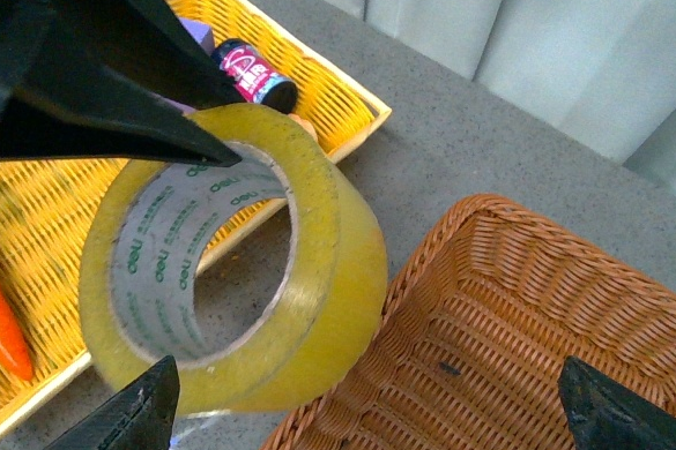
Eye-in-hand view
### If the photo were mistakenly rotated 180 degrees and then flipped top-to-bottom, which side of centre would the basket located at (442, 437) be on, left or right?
left

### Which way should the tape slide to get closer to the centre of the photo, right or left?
right

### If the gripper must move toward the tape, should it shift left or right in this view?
left

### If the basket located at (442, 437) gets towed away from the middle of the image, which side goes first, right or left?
right

